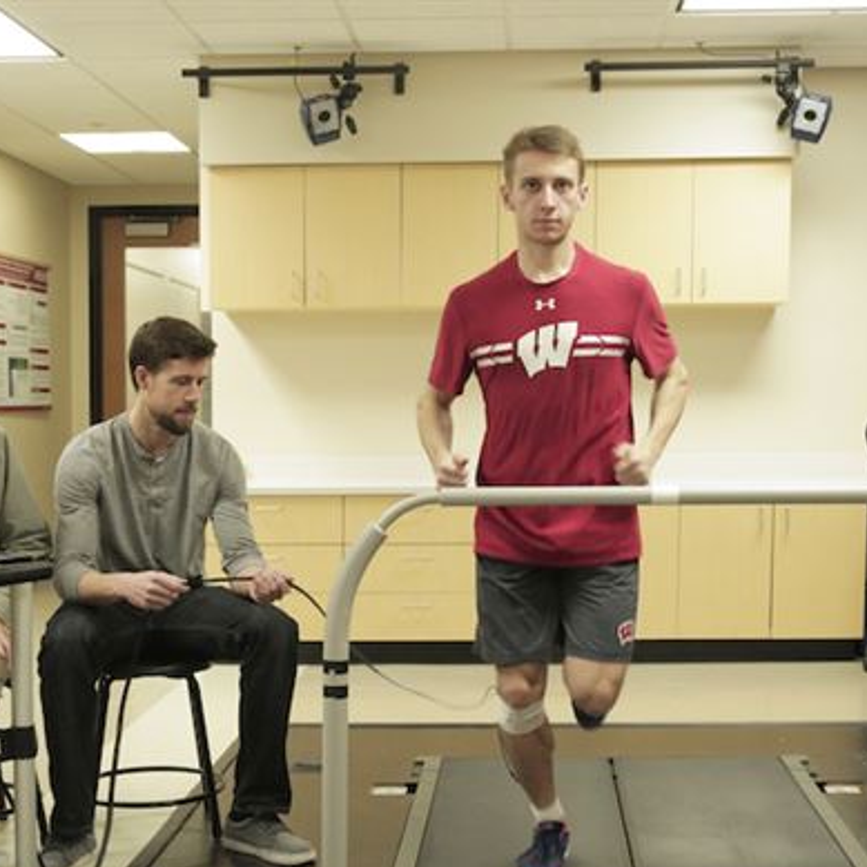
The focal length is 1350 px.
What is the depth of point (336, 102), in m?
5.55
